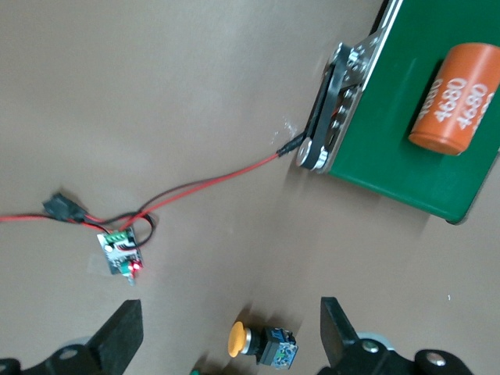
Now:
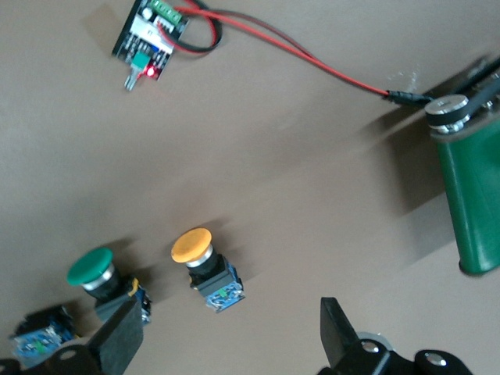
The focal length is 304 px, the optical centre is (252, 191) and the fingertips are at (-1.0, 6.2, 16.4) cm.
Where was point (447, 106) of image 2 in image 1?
[304, 154]
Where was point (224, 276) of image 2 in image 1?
[271, 345]
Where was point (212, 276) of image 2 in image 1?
[264, 349]
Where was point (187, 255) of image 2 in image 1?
[234, 350]
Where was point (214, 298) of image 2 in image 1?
[278, 361]
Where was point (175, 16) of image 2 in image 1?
[121, 235]
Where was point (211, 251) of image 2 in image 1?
[250, 334]
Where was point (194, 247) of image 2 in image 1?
[236, 341]
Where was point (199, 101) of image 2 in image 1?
[175, 256]
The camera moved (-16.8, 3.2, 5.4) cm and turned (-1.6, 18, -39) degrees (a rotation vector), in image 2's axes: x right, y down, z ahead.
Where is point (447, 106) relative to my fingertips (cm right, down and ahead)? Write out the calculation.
Match in image 1: (304, 154)
Lens distortion: small
Corrected for the turn = (304, 154) rotated by (1.6, -18, 39) degrees = (229, 156)
Parallax in x = 229 − 447 = -218 px
Pixels from centre = 229 − 252 = -23 px
Depth = (focal length × move right − pixels from centre × move ahead) / parallax = (304 × (-16.8) − (-23) × 5.4) / (-218) = (-5107.2 − (-124.2)) / (-218) = -4983 / (-218) = 22.9 cm
Right of the camera ≈ 14.9 cm
Down from the camera ≈ -6.4 cm
Offset = (right, down, depth) − fingertips = (14.9, -6.4, 22.9) − (-1.0, 6.2, 16.4) = (15.9, -12.6, 6.5) cm
Between the fingers? no
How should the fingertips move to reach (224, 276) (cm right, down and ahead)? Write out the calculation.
Match in image 1: (271, 345)
Lens distortion: small
Corrected for the turn = (271, 345) rotated by (1.6, -18, 39) degrees = (74, 291)
Parallax in x = 74 − 224 = -150 px
Pixels from centre = 74 − 252 = -178 px
Depth = (focal length × move right − pixels from centre × move ahead) / parallax = (304 × (-16.8) − (-178) × 5.4) / (-150) = (-5107.2 − (-961.2)) / (-150) = -4146 / (-150) = 27.6 cm
Right of the camera = (x − centre x) × depth / focal length = (224 − 252) × 27.6 / 304 = -2.5 cm
Down from the camera = (y − centre y) × depth / focal length = (276 − 191) × 27.6 / 304 = 7.7 cm
Offset = (right, down, depth) − fingertips = (-2.5, 7.7, 27.6) − (-1.0, 6.2, 16.4) = (-1.5, 1.5, 11.2) cm
Between the fingers? no
